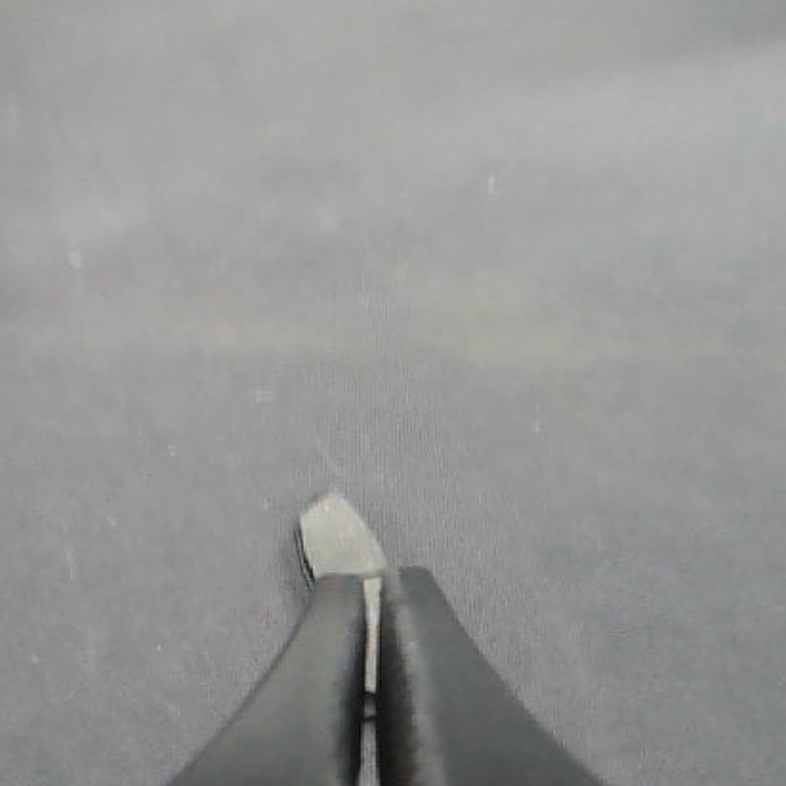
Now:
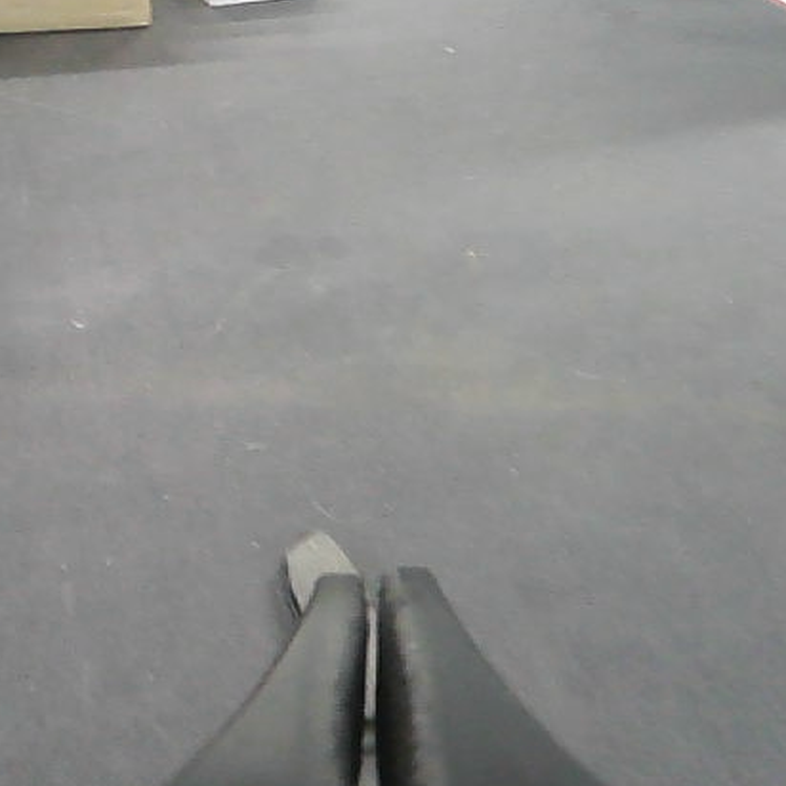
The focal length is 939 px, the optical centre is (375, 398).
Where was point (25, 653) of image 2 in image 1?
[26, 621]
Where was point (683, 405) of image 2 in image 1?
[716, 356]
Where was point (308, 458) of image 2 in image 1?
[320, 411]
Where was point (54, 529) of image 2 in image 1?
[53, 485]
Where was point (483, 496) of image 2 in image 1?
[505, 455]
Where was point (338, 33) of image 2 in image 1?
out of view
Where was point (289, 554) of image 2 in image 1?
[302, 518]
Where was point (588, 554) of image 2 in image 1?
[616, 518]
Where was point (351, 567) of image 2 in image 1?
[366, 534]
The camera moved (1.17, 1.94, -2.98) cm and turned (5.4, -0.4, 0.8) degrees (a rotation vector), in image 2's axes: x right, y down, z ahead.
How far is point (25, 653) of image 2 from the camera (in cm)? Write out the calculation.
In image 1: (26, 621)
Lens distortion: small
Without the rotation = (26, 621) rotated by (-5.4, 0.4, -0.8) degrees = (28, 721)
Disparity in y = 721 − 653 = 68 px
Pixels from centre = 721 − 398 = 323 px
Depth = (focal length × move down − pixels from centre × move ahead) ÷ disparity = (939 × 1.94 − 323 × (-2.98)) ÷ 68 = (1821.66 − (-962.54)) ÷ 68 = 2784.2 ÷ 68 = 40.9 cm
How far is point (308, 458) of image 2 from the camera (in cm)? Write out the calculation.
In image 1: (320, 411)
Lens distortion: small
Without the rotation = (320, 411) rotated by (-5.4, 0.4, -0.8) degrees = (327, 501)
Disparity in y = 501 − 458 = 43 px
Pixels from centre = 501 − 398 = 103 px
Depth = (focal length × move down − pixels from centre × move ahead) ÷ disparity = (939 × 1.94 − 103 × (-2.98)) ÷ 43 = (1821.66 − (-306.94)) ÷ 43 = 2128.6 ÷ 43 = 49.5 cm
